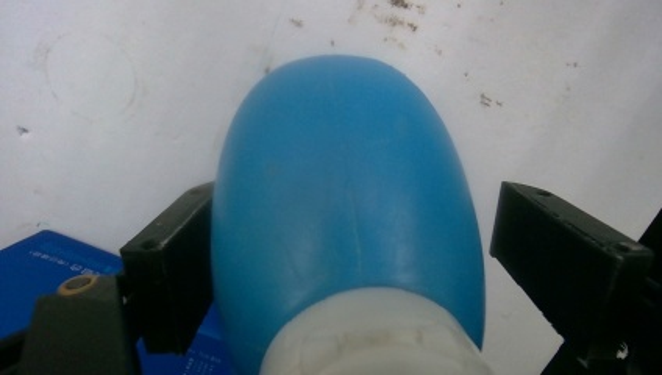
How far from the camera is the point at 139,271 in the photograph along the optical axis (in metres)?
0.068

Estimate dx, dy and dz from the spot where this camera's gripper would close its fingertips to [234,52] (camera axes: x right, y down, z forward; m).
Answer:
(-0.066, -0.086, 0.083)

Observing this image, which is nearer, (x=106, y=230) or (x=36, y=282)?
(x=36, y=282)

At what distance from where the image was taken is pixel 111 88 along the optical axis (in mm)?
197

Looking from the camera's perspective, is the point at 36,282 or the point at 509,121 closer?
the point at 36,282

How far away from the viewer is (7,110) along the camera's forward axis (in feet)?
0.643

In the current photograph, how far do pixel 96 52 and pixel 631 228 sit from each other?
374 millimetres

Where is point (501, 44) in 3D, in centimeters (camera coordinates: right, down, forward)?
(10.4, -8.8, 20.6)

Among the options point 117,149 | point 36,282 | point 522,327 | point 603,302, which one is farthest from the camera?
point 522,327

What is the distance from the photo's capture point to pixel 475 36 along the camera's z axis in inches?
8.01

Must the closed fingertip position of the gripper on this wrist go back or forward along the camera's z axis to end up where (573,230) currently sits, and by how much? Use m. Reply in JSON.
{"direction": "back", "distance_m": 0.041}

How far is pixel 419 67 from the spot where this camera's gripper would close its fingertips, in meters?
0.130

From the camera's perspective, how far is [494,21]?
20.2cm

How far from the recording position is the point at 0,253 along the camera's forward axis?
0.186 m

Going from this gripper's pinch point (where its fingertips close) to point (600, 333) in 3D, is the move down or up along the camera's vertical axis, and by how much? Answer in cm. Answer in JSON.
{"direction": "down", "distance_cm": 2.2}

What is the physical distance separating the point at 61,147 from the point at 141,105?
5.6 centimetres

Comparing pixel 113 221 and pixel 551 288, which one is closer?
pixel 551 288

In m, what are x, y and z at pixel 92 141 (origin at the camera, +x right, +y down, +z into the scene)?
(-0.145, -0.028, 0.204)

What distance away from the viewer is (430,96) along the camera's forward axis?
0.692 feet

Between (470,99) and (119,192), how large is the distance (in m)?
0.230

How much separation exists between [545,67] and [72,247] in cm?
31.9

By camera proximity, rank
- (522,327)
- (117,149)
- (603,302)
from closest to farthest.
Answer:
(603,302) < (117,149) < (522,327)

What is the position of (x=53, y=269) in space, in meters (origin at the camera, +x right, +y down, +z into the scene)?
(-0.157, 0.046, 0.190)

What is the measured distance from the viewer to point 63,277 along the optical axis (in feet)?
0.619

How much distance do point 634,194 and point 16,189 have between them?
0.413m

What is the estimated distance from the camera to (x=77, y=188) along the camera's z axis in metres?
0.211
